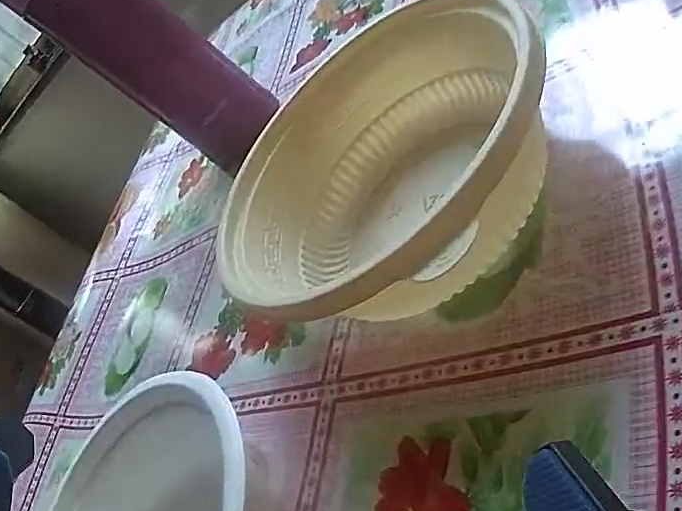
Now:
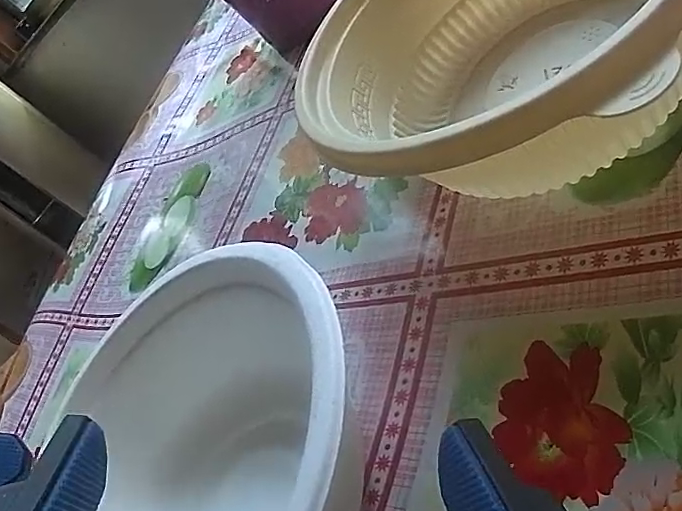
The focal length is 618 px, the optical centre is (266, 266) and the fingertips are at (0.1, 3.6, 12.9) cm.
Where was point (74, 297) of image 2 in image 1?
[58, 400]
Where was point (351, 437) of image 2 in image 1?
out of view
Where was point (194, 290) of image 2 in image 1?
[144, 409]
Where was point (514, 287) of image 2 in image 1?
[391, 393]
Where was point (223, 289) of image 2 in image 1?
[167, 407]
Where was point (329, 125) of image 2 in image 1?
[242, 274]
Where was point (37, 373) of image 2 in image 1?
[32, 469]
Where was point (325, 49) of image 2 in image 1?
[240, 201]
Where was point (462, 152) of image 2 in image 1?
[339, 301]
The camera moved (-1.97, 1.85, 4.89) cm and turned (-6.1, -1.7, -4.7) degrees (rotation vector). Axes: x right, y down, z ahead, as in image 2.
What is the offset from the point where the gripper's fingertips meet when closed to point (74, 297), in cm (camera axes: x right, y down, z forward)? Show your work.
Same point in image 1: (58, 400)
Lens distortion: too large to triangulate
Depth ≈ 36.7 cm
Right of the camera ≈ -11.8 cm
Down from the camera ≈ 1.9 cm
Offset = (right, down, depth) − fingertips = (-11.8, 1.9, 36.7) − (0.1, 3.6, 12.9) = (-11.9, -1.7, 23.8) cm
Between the fingers? no
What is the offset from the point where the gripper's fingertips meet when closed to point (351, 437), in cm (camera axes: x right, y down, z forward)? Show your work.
Same point in image 1: out of view, so can't triangulate
Depth ≈ 12.3 cm
Right of the camera = (x − centre x) × depth ÷ focal length = (351 − 266) × 12.3 ÷ 618 = 1.7 cm
Down from the camera = (y − centre y) × depth ÷ focal length = (437 − 266) × 12.3 ÷ 618 = 3.4 cm
Offset = (right, down, depth) − fingertips = (1.7, 3.4, 12.3) − (0.1, 3.6, 12.9) = (1.6, -0.2, -0.6) cm
Between the fingers? yes
